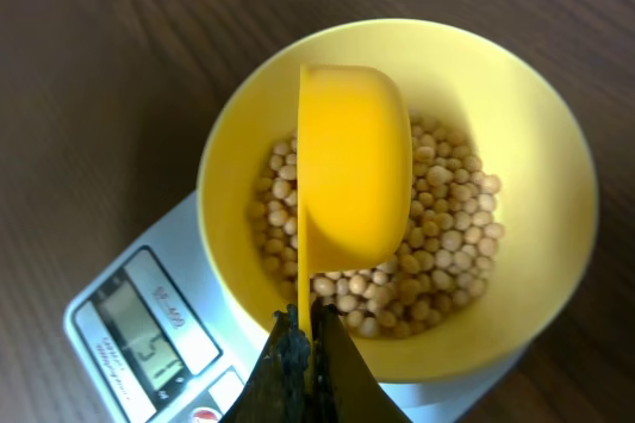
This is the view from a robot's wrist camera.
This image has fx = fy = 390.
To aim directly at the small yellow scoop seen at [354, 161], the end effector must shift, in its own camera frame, up.
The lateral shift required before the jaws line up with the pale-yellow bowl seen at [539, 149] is 0.078 m right.
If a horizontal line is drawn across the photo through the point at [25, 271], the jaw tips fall below it.
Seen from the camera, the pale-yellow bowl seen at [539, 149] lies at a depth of 0.124 m.
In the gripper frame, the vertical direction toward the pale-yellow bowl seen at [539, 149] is up.
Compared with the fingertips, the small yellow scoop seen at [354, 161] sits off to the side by 0.014 m right.
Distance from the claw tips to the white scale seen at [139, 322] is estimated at 0.119 m.
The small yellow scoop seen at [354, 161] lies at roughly 0.093 m from the camera.
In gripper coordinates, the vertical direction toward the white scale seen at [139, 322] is down.
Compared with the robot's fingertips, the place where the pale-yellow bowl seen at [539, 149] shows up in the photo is higher.
